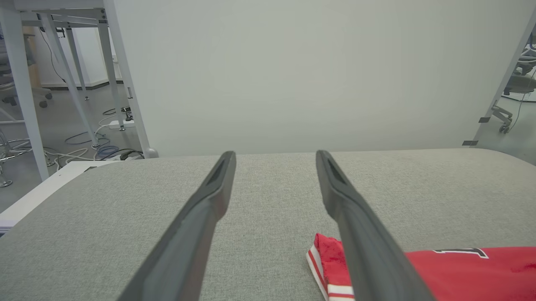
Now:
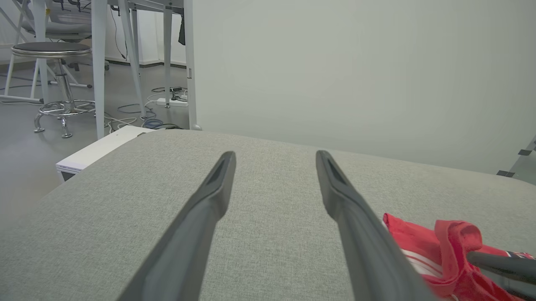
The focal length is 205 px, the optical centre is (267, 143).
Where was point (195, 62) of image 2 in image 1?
[131, 79]
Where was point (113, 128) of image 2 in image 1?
[60, 165]
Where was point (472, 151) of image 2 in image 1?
[435, 127]
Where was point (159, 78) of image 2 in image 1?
[109, 99]
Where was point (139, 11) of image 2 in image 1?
[74, 30]
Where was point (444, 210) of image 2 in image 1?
[422, 204]
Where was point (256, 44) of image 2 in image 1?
[198, 50]
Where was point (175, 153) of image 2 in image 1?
[111, 196]
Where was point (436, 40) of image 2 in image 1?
[383, 22]
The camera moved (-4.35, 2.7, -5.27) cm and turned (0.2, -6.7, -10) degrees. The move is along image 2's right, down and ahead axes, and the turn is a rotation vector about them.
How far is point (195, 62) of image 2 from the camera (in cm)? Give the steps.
Match in image 1: (131, 79)
Lens distortion: small
With the camera's turn undone = (131, 79) rotated by (-0.2, 6.7, 10) degrees = (175, 65)
Shift in x = 175 - 195 = -20 px
Pixels from centre = 175 - 267 = -92 px
Depth = (focal length * move right - pixels from centre * move ahead) / shift = (205 * (-4.35) - (-92) * (-5.27)) / (-20) = (-891.75 - 484.84) / (-20) = -1376.59 / (-20) = 68.8 cm
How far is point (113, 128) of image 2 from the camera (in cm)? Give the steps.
Match in image 1: (60, 165)
Lens distortion: too large to triangulate
Depth ≈ 123.7 cm
